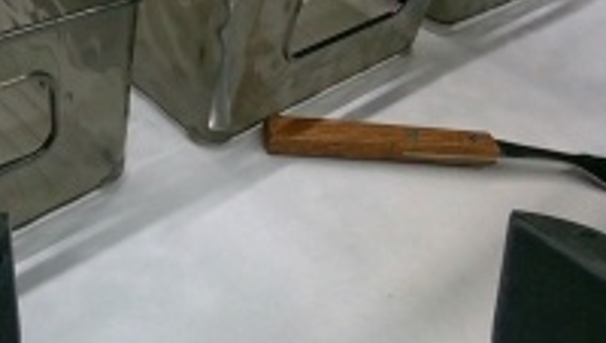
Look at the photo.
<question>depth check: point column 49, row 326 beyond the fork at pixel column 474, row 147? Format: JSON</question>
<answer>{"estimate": false}</answer>
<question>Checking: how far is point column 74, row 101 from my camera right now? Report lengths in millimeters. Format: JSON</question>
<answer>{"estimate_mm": 195}</answer>
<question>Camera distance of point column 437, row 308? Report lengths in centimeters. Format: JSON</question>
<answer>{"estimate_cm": 23.2}</answer>
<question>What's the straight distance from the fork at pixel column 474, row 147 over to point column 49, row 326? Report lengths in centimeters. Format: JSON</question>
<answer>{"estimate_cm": 18.6}</answer>
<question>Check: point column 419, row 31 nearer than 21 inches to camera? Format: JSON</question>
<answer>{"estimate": true}</answer>
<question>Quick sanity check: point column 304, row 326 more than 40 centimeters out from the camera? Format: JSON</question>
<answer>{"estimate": false}</answer>
